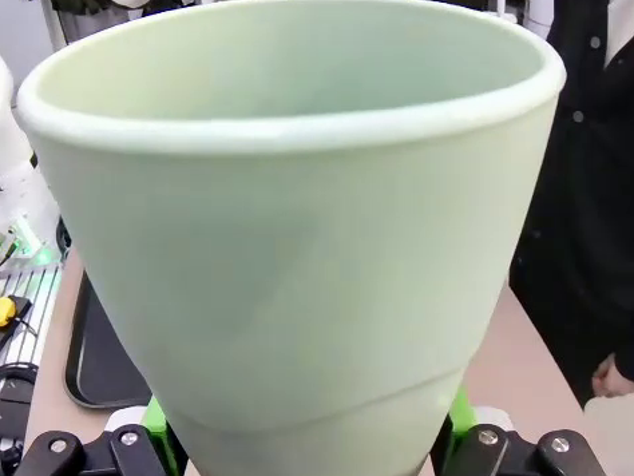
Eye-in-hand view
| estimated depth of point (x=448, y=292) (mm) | 63 |
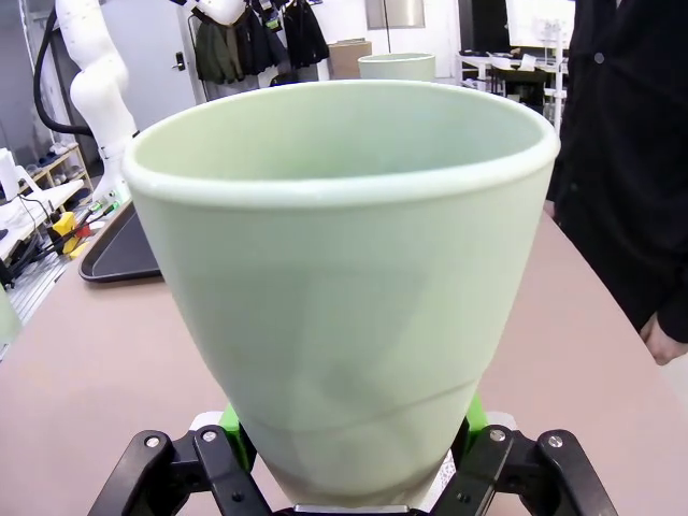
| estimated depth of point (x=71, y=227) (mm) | 791 |
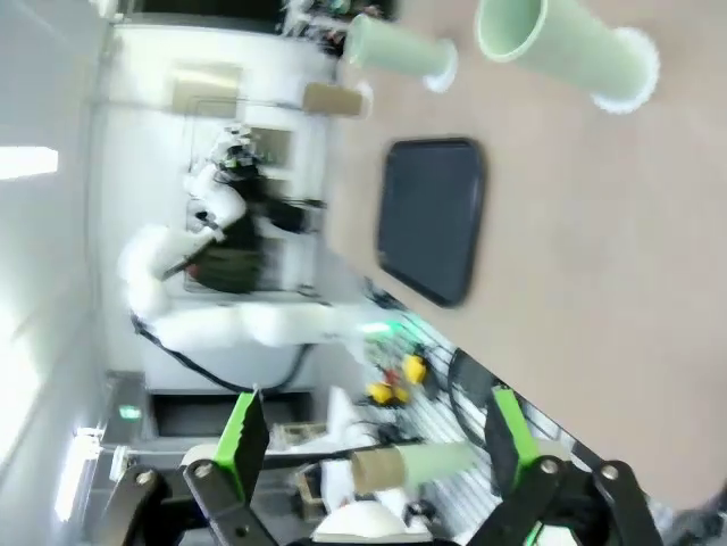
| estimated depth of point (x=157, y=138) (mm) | 3621 |
